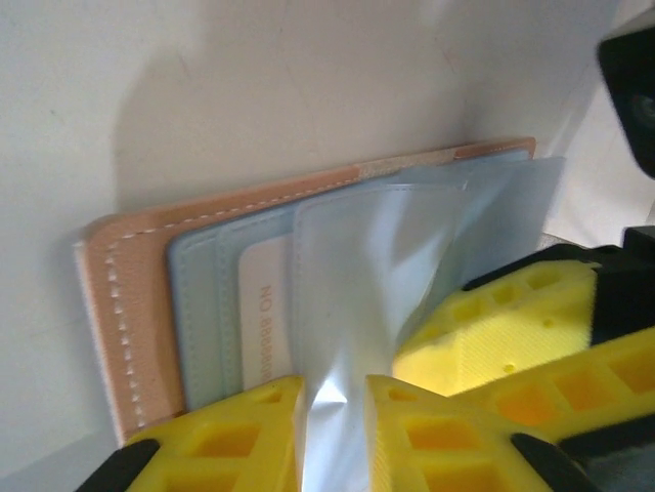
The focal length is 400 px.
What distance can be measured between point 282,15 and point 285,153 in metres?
0.024

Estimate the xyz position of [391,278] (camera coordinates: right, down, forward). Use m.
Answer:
(0.018, 0.009, 0.113)

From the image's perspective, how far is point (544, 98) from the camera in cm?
16.1

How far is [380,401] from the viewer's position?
0.076 meters

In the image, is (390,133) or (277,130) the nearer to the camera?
(277,130)

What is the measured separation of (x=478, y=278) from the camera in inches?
5.44

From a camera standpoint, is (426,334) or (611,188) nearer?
(426,334)

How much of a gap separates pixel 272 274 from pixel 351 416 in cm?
6.0

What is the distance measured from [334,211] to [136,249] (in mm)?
42

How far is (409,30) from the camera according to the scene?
3.68 inches

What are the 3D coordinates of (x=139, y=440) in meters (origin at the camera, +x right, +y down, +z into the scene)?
(-0.030, 0.031, 0.064)

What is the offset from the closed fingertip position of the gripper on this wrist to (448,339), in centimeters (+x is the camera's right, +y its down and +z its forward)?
(3.4, -0.7, 2.4)

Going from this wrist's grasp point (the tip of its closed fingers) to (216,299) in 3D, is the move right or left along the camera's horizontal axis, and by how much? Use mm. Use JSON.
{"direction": "left", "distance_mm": 22}

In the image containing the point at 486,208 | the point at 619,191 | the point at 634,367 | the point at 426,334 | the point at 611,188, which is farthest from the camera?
the point at 619,191

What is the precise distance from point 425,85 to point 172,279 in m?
0.079

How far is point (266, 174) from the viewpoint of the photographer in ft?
0.259

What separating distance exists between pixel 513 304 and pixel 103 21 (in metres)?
0.115

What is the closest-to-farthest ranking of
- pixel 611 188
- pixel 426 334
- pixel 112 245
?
pixel 112 245, pixel 426 334, pixel 611 188

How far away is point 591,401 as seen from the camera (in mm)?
80

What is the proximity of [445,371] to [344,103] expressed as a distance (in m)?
0.082

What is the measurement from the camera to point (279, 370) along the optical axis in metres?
0.093

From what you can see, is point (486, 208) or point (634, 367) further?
point (486, 208)

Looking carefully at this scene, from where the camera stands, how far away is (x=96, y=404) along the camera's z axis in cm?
7.0

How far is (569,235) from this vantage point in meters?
0.258

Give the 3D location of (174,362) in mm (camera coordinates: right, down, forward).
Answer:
(-28, 22, 74)

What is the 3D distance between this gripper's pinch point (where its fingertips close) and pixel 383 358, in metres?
0.030

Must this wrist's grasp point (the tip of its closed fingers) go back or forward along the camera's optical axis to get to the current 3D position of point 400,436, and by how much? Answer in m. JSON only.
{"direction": "back", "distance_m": 0.029}
